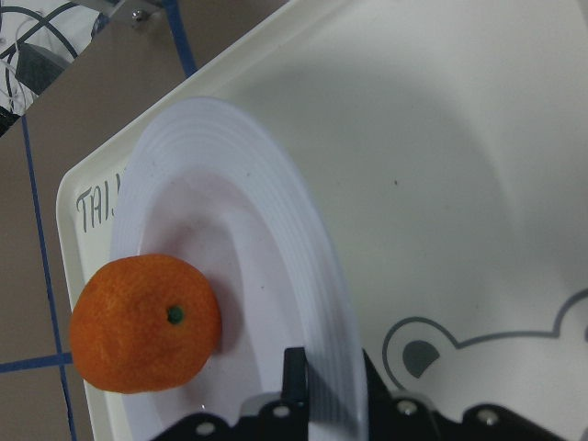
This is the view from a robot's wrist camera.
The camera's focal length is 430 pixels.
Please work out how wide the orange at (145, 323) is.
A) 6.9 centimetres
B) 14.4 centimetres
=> A
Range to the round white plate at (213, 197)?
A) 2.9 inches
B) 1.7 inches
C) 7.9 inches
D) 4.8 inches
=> C
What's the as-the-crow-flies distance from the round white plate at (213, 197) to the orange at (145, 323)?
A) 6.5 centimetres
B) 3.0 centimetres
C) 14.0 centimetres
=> A
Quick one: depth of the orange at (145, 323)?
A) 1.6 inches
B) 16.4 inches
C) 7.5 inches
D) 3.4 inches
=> C
